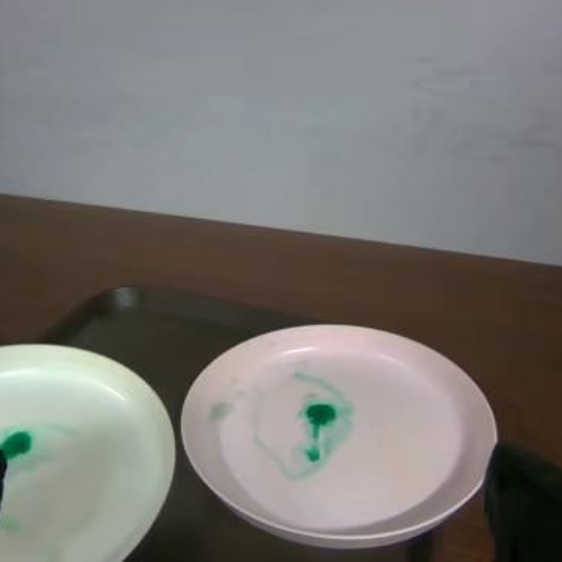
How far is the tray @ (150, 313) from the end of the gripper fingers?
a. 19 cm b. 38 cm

b.

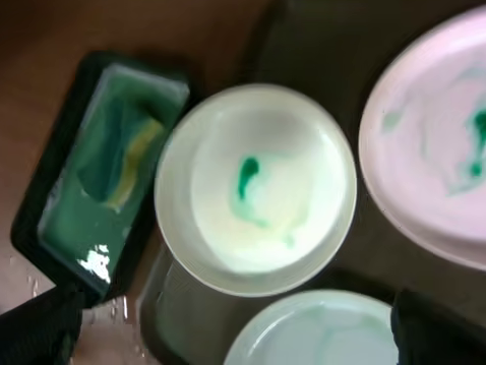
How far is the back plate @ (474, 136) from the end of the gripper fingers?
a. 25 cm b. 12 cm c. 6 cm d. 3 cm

a.

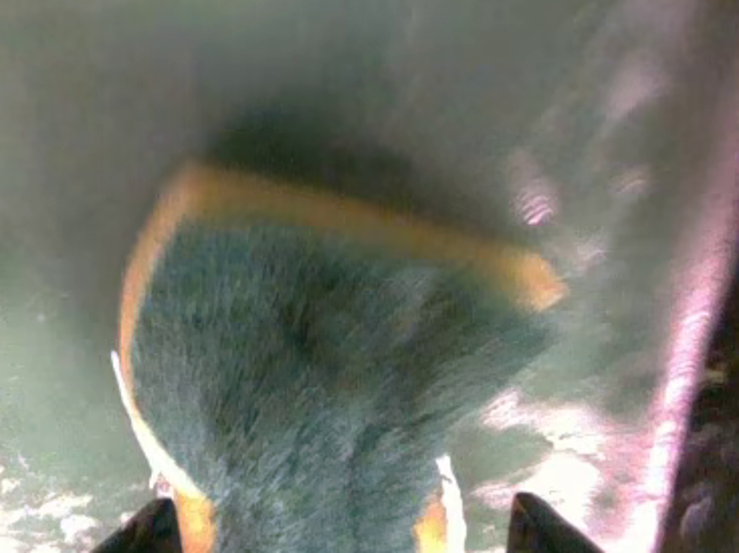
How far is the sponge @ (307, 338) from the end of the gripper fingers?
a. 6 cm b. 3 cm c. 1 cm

b.

